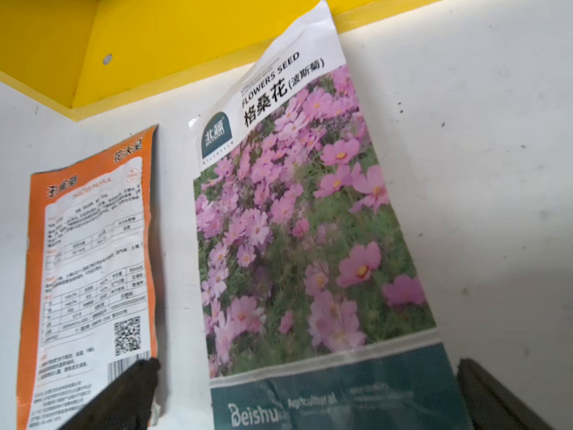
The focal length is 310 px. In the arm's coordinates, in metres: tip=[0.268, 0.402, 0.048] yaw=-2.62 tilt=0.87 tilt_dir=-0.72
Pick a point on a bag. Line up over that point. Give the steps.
Bag: pixel (328, 360)
Where the gripper would land: (316, 368)
Offset right in the picture ≈ 0.005 m
Offset up in the picture ≈ 0.002 m
Picture right, in the arm's axes = (cos(yaw), sin(yaw)) = (cos(-2.62), sin(-2.62)) = (-0.867, -0.498)
Picture up, in the arm's axes = (-sin(yaw), cos(yaw)) = (0.498, -0.867)
Move = offset right × picture right + offset up × picture up = 0.005 × (-0.867, -0.498) + 0.002 × (0.498, -0.867) = (-0.003, -0.004) m
Goal = tip + move = (0.268, 0.402) + (-0.003, -0.004) = (0.265, 0.398) m
Distance to move = √((-0.003)² + (-0.004)²) = 0.005 m
Lined up to begin with (within 0.02 m)? 0.005 < 0.02, so yes
